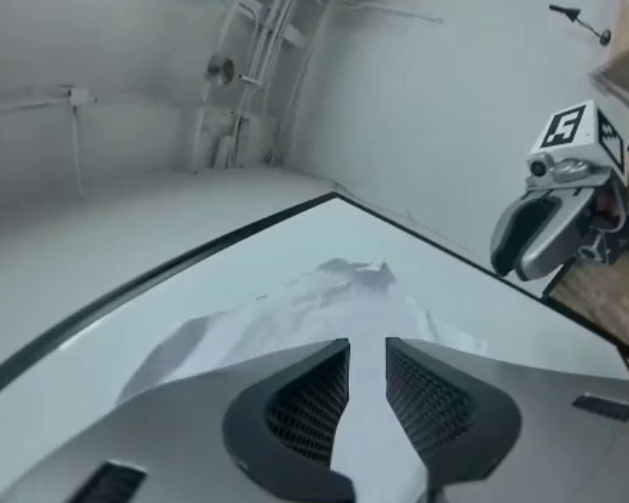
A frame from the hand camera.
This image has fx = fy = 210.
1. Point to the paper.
[265, 315]
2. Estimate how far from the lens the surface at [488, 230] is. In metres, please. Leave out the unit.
1.43
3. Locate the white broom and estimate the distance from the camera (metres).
Not visible
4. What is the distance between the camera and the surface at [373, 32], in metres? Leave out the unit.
1.31
